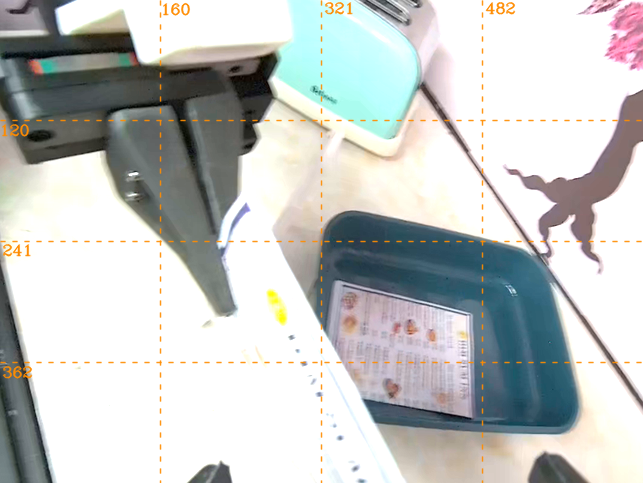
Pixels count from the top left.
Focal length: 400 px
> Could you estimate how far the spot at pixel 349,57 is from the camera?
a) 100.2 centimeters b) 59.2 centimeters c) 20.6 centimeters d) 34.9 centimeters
b
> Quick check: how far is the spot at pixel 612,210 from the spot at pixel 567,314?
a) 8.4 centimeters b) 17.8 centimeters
b
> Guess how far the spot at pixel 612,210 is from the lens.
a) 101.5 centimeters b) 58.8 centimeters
b
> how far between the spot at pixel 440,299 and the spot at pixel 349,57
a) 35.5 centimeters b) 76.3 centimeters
a
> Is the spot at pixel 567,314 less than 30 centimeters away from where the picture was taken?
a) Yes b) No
b
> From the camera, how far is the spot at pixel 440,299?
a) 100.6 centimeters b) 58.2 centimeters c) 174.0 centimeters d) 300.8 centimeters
b
